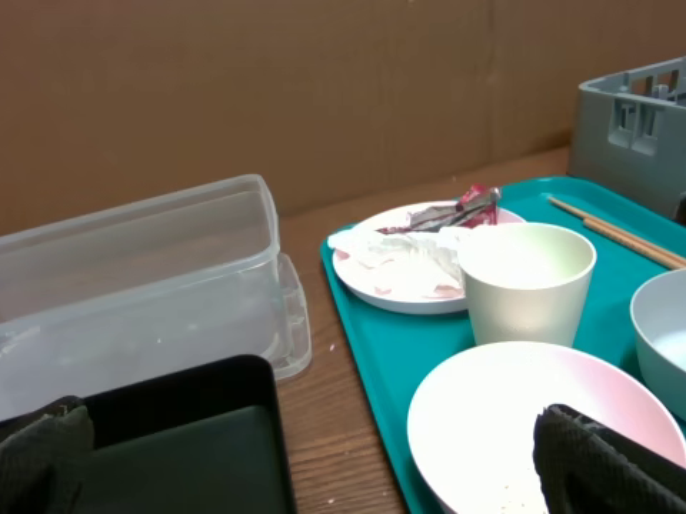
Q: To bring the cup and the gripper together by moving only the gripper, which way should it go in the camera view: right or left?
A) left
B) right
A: B)
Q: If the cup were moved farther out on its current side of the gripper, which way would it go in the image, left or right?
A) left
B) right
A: B)
